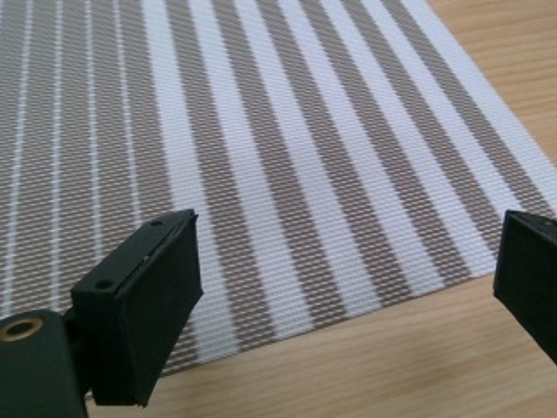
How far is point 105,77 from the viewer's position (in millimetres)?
168

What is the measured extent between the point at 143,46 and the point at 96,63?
0.072 feet

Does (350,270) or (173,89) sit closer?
(350,270)

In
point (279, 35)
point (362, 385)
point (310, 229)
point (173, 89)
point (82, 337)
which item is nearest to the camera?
point (82, 337)

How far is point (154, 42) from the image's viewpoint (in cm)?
18.0

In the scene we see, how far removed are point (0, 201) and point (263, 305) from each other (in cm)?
9.6

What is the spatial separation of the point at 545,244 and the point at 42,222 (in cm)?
14.5

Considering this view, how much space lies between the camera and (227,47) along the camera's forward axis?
179 mm

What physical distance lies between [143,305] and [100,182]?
85 millimetres

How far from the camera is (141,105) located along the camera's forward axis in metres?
0.16

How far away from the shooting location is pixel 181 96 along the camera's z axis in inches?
6.40

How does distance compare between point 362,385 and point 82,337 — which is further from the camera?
point 362,385

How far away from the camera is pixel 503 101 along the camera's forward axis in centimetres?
16.5

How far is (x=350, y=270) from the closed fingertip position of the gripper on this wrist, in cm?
1.7

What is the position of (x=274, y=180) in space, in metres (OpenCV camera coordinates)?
(-0.001, -0.011, 0.141)

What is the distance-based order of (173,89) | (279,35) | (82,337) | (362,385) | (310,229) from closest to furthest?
(82,337) → (362,385) → (310,229) → (173,89) → (279,35)

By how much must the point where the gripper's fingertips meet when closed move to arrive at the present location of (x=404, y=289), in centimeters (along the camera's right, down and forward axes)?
(2.0, 1.9, 0.7)

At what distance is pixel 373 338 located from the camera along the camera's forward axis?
113 mm

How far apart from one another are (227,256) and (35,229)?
0.208 feet

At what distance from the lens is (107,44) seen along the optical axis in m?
0.18

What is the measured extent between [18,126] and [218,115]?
0.07m

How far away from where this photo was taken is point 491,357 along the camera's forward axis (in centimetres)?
11.0

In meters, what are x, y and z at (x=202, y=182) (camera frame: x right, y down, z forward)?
(-0.027, -0.010, 0.140)

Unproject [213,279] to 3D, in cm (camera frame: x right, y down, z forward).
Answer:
(-2.0, 2.2, 12.2)

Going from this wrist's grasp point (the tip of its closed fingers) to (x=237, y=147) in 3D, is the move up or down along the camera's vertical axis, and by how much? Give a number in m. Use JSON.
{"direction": "up", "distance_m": 0.031}

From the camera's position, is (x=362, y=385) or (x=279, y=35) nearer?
(x=362, y=385)

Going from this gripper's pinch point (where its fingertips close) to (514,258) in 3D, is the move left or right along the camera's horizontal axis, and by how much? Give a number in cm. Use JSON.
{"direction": "right", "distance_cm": 3.3}
